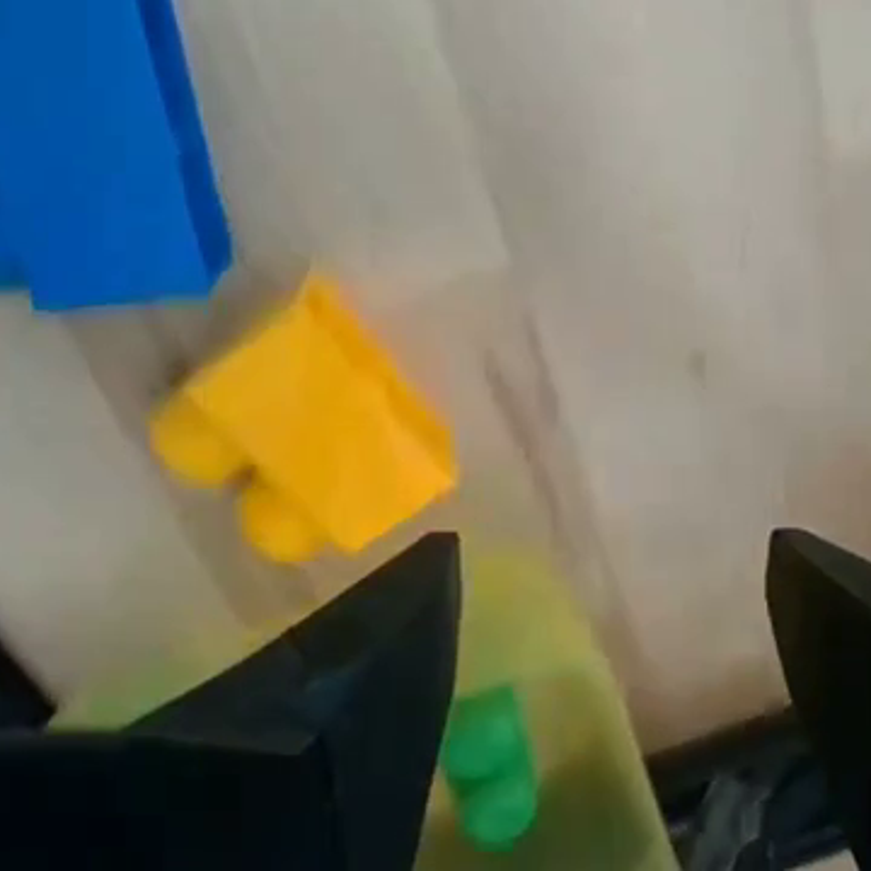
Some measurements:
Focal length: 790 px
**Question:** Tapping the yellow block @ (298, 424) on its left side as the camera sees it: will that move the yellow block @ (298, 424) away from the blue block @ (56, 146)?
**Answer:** yes

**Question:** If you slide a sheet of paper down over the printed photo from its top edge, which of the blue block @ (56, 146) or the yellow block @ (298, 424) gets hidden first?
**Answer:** the blue block

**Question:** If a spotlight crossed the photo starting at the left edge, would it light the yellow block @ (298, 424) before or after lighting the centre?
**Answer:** before

